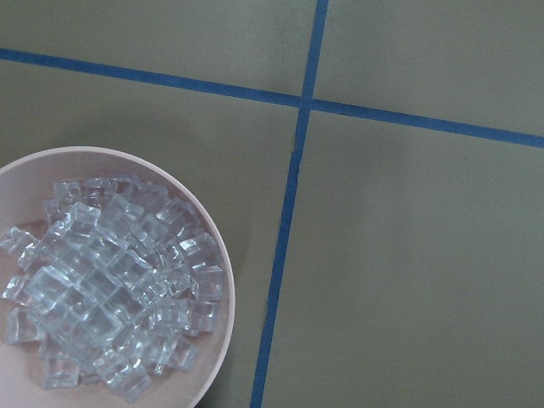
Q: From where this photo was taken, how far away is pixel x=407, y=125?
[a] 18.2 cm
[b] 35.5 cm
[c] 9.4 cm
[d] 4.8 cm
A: [b] 35.5 cm
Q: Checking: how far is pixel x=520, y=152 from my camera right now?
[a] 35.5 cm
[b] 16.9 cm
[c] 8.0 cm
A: [a] 35.5 cm
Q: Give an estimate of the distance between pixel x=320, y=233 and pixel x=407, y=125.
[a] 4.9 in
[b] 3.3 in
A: [a] 4.9 in
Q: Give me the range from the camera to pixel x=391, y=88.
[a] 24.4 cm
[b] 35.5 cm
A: [b] 35.5 cm
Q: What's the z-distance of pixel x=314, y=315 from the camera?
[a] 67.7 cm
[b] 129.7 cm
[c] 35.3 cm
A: [c] 35.3 cm
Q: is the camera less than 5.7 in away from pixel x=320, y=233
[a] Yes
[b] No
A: [b] No
